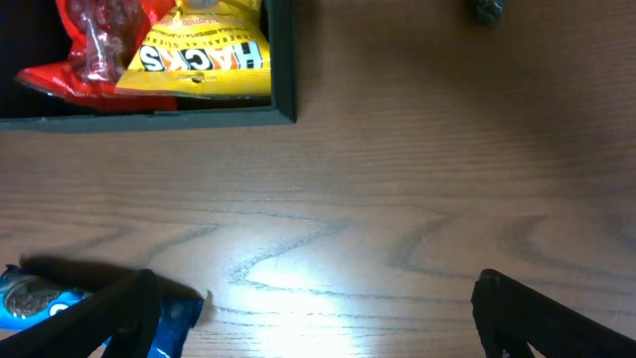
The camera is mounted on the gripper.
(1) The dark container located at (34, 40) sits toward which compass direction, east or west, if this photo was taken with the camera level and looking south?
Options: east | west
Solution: east
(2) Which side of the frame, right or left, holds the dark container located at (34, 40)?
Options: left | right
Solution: left
